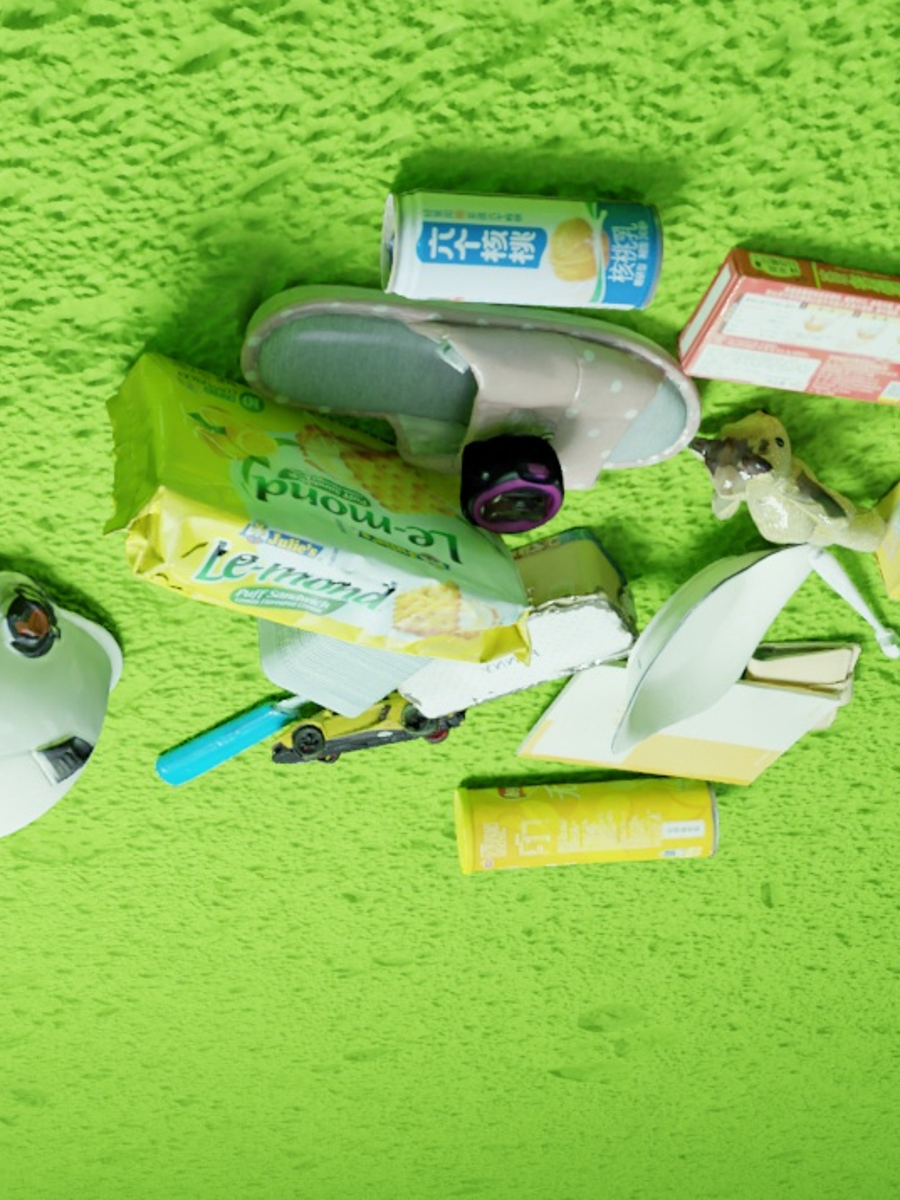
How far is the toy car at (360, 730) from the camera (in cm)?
115.3
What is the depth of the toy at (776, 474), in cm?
94.9
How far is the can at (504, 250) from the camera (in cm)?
76.9
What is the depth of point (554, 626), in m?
1.020
